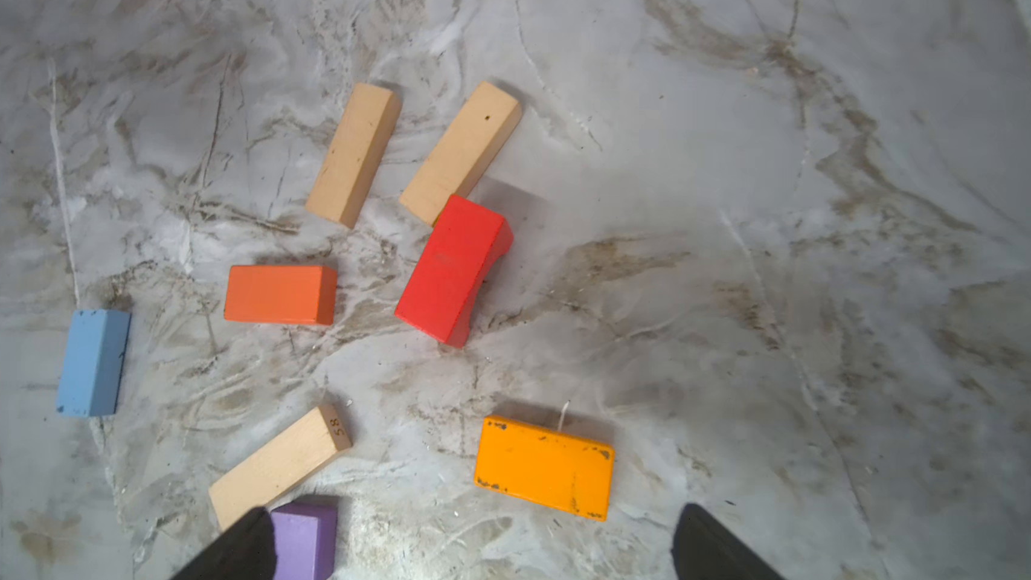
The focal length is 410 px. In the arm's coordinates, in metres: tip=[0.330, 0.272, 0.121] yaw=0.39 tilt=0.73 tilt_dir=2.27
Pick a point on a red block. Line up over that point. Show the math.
Red block: pixel (470, 239)
Where the gripper would land: (524, 464)
Error right in the image ≈ -0.018 m
Error up in the image ≈ 0.092 m
Image right, in the arm's axes = (cos(yaw), sin(yaw)) = (cos(0.39), sin(0.39)) = (0.925, 0.380)
Image up, in the arm's axes = (-sin(yaw), cos(yaw)) = (-0.380, 0.925)
Move = error right × image right + error up × image up = -0.018 × (0.925, 0.380) + 0.092 × (-0.380, 0.925) = (-0.052, 0.078) m
New position = tip + move = (0.330, 0.272) + (-0.052, 0.078) = (0.278, 0.350) m
Length of the move = √((-0.052)² + 0.078²) = 0.094 m
Lined up already (within 0.02 m)? 0.094 ≥ 0.02, so no
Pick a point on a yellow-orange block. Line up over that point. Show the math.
Yellow-orange block: pixel (551, 468)
Where the gripper would land: (524, 464)
Error right in the image ≈ 0.011 m
Error up in the image ≈ -0.001 m
Image right, in the arm's axes = (cos(yaw), sin(yaw)) = (cos(0.39), sin(0.39)) = (0.925, 0.380)
Image up, in the arm's axes = (-sin(yaw), cos(yaw)) = (-0.380, 0.925)
Move = error right × image right + error up × image up = 0.011 × (0.925, 0.380) + (-0.001) × (-0.380, 0.925) = (0.011, 0.003) m
New position = tip + move = (0.330, 0.272) + (0.011, 0.003) = (0.341, 0.275) m
Length of the move = √(0.011² + 0.003²) = 0.011 m
Lined up already (within 0.02 m)? 0.011 < 0.02, so yes
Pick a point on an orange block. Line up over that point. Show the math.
Orange block: pixel (273, 294)
Where the gripper would land: (524, 464)
Error right in the image ≈ -0.134 m
Error up in the image ≈ 0.078 m
Image right, in the arm's axes = (cos(yaw), sin(yaw)) = (cos(0.39), sin(0.39)) = (0.925, 0.380)
Image up, in the arm's axes = (-sin(yaw), cos(yaw)) = (-0.380, 0.925)
Move = error right × image right + error up × image up = -0.134 × (0.925, 0.380) + 0.078 × (-0.380, 0.925) = (-0.154, 0.021) m
New position = tip + move = (0.330, 0.272) + (-0.154, 0.021) = (0.176, 0.293) m
Length of the move = √((-0.154)² + 0.021²) = 0.155 m
Lined up already (within 0.02 m)? 0.155 ≥ 0.02, so no
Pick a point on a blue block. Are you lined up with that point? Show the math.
Blue block: pixel (95, 345)
Where the gripper would land: (524, 464)
Error right in the image ≈ -0.258 m
Error up in the image ≈ 0.056 m
Image right, in the arm's axes = (cos(yaw), sin(yaw)) = (cos(0.39), sin(0.39)) = (0.925, 0.380)
Image up, in the arm's axes = (-sin(yaw), cos(yaw)) = (-0.380, 0.925)
Move = error right × image right + error up × image up = -0.258 × (0.925, 0.380) + 0.056 × (-0.380, 0.925) = (-0.260, -0.046) m
New position = tip + move = (0.330, 0.272) + (-0.260, -0.046) = (0.070, 0.226) m
Length of the move = √((-0.260)² + (-0.046)²) = 0.264 m
Lined up (within 0.02 m)? 0.264 ≥ 0.02, so no
